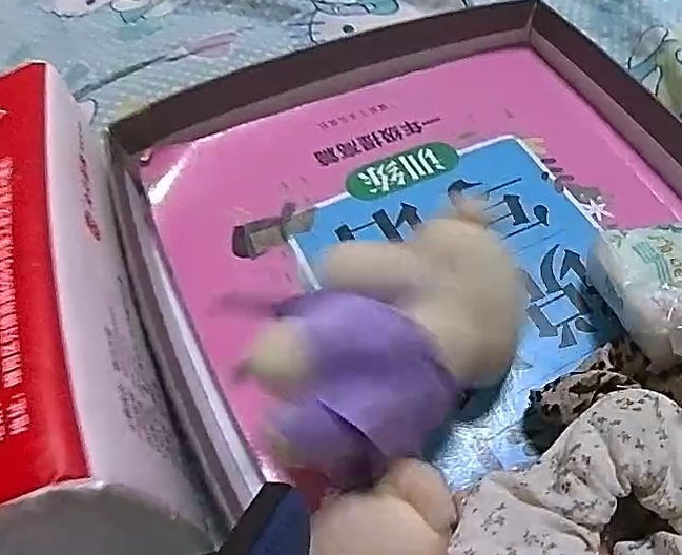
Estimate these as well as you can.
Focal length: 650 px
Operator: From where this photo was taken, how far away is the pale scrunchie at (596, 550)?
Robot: 137mm
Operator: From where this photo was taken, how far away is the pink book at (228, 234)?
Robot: 257mm
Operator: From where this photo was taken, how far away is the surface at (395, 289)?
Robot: 187mm
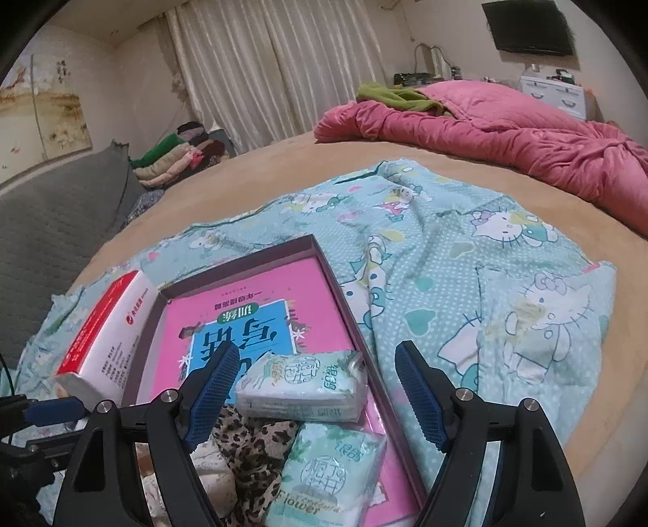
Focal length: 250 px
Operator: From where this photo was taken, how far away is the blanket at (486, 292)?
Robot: 189mm
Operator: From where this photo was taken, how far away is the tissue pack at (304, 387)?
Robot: 133mm
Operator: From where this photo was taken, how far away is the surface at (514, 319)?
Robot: 157mm
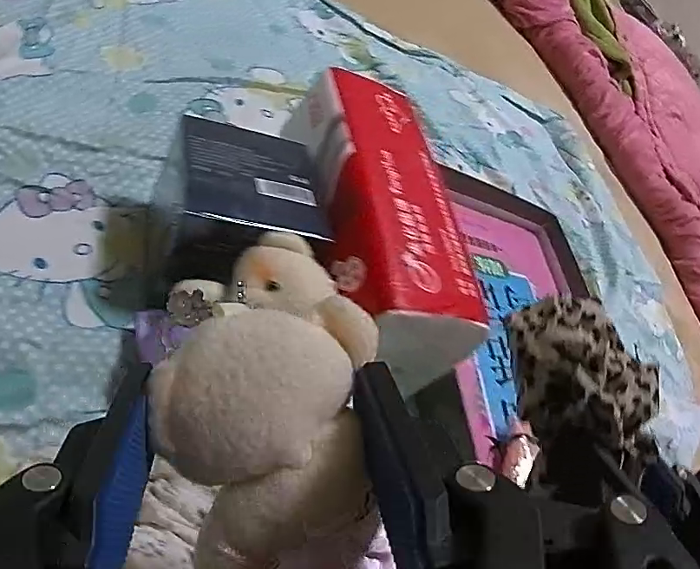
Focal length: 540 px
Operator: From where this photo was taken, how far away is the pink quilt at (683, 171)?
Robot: 856mm
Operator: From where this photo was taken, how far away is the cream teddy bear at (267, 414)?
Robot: 101mm
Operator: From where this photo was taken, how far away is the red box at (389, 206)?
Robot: 256mm
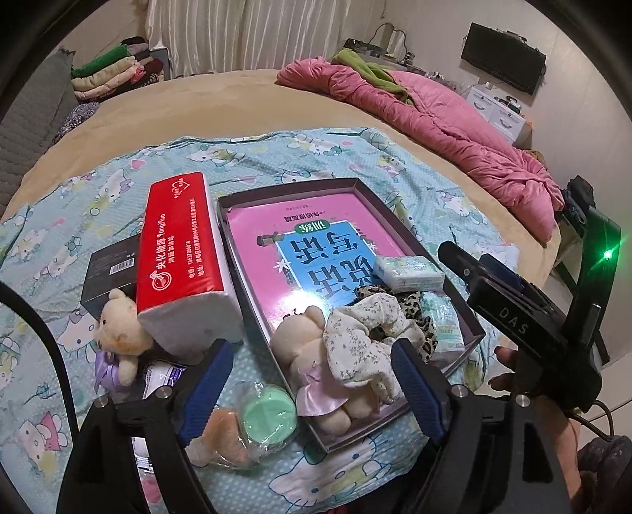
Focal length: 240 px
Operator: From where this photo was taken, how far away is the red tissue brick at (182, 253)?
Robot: 166mm
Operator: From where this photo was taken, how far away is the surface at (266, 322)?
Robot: 230mm
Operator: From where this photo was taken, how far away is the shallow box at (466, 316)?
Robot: 253mm
